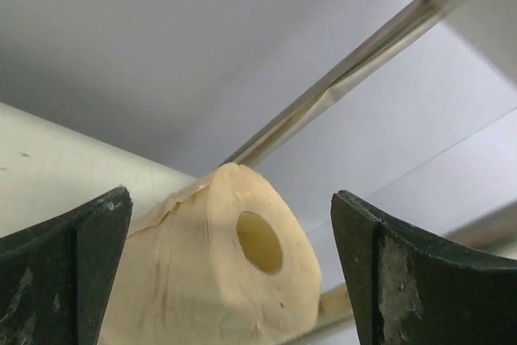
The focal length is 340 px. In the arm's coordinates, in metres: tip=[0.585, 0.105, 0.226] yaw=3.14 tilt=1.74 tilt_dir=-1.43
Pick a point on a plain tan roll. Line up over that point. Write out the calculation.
Plain tan roll: pixel (217, 284)
Where the gripper would land: (135, 280)
Error right in the image: about 0.026 m
Error up in the image: about -0.011 m
Image right, in the arm's axes = (cos(yaw), sin(yaw)) = (cos(3.14), sin(3.14)) = (-1.000, 0.002)
Image up, in the arm's axes = (-sin(yaw), cos(yaw)) = (-0.002, -1.000)
Move = error right * image right + error up * image up = 0.026 * (-1.000, 0.002) + (-0.011) * (-0.002, -1.000) = (-0.026, 0.011) m
Goal = tip + move = (0.585, 0.105) + (-0.026, 0.011) = (0.559, 0.116) m
Length of the move = sqrt((-0.026)^2 + 0.011^2) = 0.028 m
Lined up before the move (within 0.02 m)? 0.028 >= 0.02, so no
